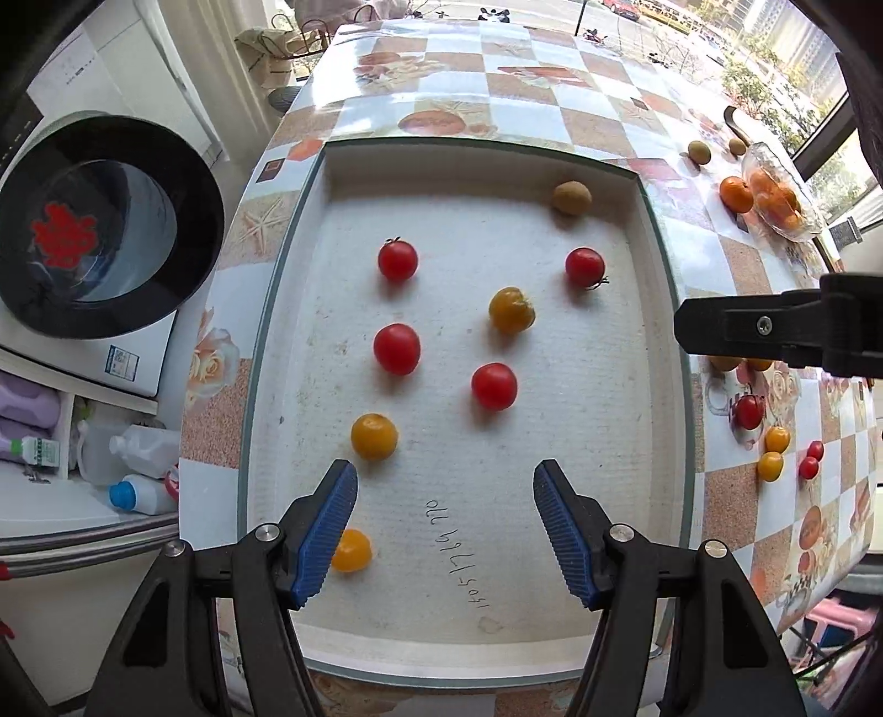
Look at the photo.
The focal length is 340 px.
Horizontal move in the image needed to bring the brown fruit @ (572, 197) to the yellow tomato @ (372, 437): left.
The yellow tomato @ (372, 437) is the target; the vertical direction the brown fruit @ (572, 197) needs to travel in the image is down.
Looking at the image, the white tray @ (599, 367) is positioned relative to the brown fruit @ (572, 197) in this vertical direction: down.
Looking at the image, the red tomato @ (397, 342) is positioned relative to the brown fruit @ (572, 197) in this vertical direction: down.
